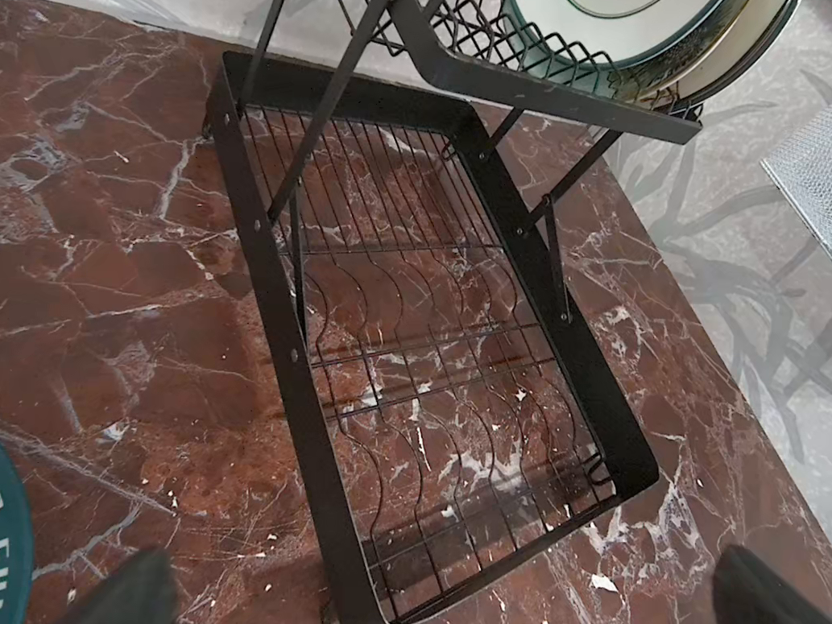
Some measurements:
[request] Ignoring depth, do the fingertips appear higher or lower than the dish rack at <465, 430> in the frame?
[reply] The fingertips are lower in the frame.
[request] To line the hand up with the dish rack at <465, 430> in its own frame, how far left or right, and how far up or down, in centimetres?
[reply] Go 1.9 centimetres to the right and 23.2 centimetres down.
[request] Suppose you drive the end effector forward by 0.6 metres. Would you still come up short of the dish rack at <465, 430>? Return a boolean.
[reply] False
